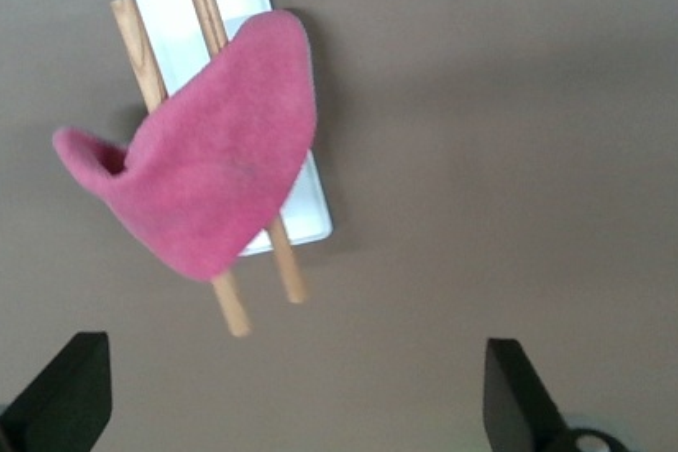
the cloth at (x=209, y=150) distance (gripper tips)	10 inches
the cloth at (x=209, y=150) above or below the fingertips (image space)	above
